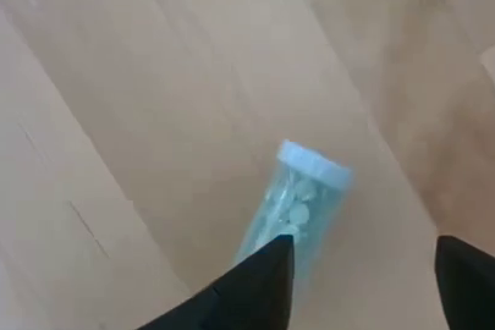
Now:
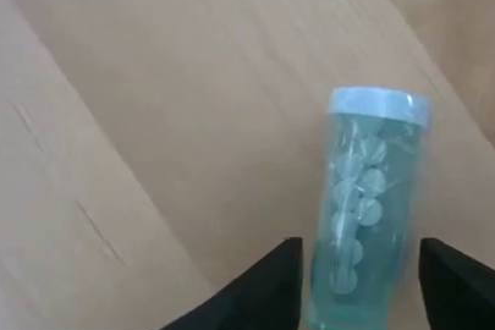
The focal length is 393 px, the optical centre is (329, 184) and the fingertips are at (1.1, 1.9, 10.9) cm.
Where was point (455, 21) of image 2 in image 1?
[391, 84]
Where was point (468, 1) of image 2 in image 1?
[404, 69]
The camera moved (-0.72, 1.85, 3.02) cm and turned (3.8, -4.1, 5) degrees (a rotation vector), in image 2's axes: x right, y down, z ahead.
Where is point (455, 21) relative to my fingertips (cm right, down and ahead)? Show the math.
Match in image 1: (391, 84)
Lens distortion: small
With the camera's turn undone = (391, 84) rotated by (-3.8, 4.1, -5) degrees = (411, 104)
Shift in y = 104 − 21 = 83 px
Pixels from centre = 104 − 184 = -80 px
Depth = (focal length × move down − pixels from centre × move ahead) ÷ shift = (393 × 1.85 − (-80) × 3.02) ÷ 83 = (727.05 − (-241.6)) ÷ 83 = 968.65 ÷ 83 = 11.7 cm
Right of the camera = (x − centre x) × depth ÷ focal length = (455 − 329) × 11.7 ÷ 393 = 3.8 cm
Down from the camera = (y − centre y) × depth ÷ focal length = (21 − 184) × 11.7 ÷ 393 = -4.9 cm
Offset = (right, down, depth) − fingertips = (3.8, -4.9, 11.7) − (1.1, 1.9, 10.9) = (2.7, -6.8, 0.8) cm
Between the fingers? no
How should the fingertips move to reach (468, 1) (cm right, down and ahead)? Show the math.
Match in image 1: (404, 69)
Lens distortion: small
With the camera's turn undone = (404, 69) rotated by (-3.8, 4.1, -5) degrees = (423, 88)
Shift in y = 88 − 1 = 87 px
Pixels from centre = 88 − 184 = -96 px
Depth = (focal length × move down − pixels from centre × move ahead) ÷ shift = (393 × 1.85 − (-96) × 3.02) ÷ 87 = (727.05 − (-289.92)) ÷ 87 = 1016.97 ÷ 87 = 11.7 cm
Right of the camera = (x − centre x) × depth ÷ focal length = (468 − 329) × 11.7 ÷ 393 = 4.1 cm
Down from the camera = (y − centre y) × depth ÷ focal length = (1 − 184) × 11.7 ÷ 393 = -5.4 cm
Offset = (right, down, depth) − fingertips = (4.1, -5.4, 11.7) − (1.1, 1.9, 10.9) = (3.0, -7.3, 0.8) cm
Between the fingers? no
